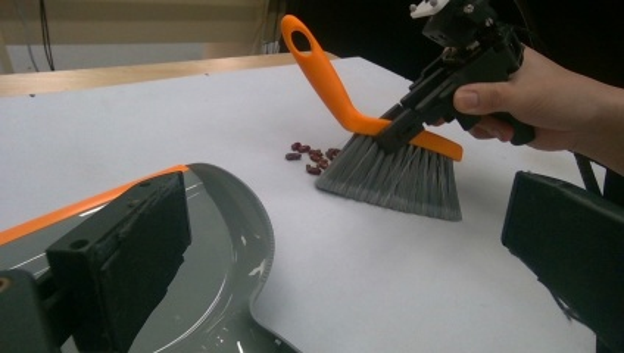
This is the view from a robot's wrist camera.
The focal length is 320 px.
Estimate the distance that separates point column 298, row 96 and point column 50, row 239. Measure in inches. Just the number.
13.6
Is point column 50, row 239 nearer to the camera than point column 417, row 216, or the other way round?
point column 50, row 239
How far are point column 264, row 291 and point column 417, row 216 from each other in inches? Just the number.
6.5
So how far away from us is point column 34, row 165 in this picture in inches? Just the number.
9.5
